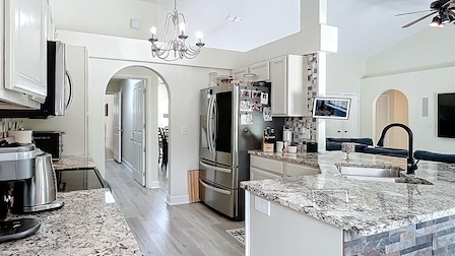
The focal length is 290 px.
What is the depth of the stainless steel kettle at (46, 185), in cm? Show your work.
Endpoints: (43, 152), (42, 211)
True size ≈ 26.3 cm
Apparent size = √((43 − 42)² + (211 − 152)²) = 59 px
Distance from the camera = focal length × true size ÷ apparent size = 290 × 26.3 ÷ 59 = 129.3 cm
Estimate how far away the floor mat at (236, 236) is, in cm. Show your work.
Endpoints: (226, 230), (245, 230)
True size ≈ 22.5 cm
Apparent size = 245 − 226 = 19 px
Distance from the camera = focal length × true size ÷ apparent size = 290 × 22.5 ÷ 19 = 343.4 cm
